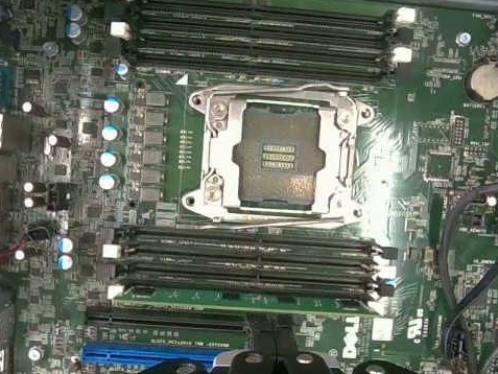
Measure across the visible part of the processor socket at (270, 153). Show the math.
Physical size ≈ 8.3 cm
Edges: (204, 150), (354, 157)
Size in the image = √((354 − 204)² + (157 − 150)²) = 150 px
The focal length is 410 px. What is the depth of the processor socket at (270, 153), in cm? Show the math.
Depth = focal length × physical size ÷ size in the image = 410 × 8.3 ÷ 150 = 22.7 cm
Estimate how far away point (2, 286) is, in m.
0.230
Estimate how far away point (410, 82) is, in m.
0.231
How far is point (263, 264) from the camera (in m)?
0.232
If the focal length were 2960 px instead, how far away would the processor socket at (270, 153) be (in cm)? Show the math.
Depth = focal length × physical size ÷ size in the image = 2960 × 8.3 ÷ 150 = 163.8 cm
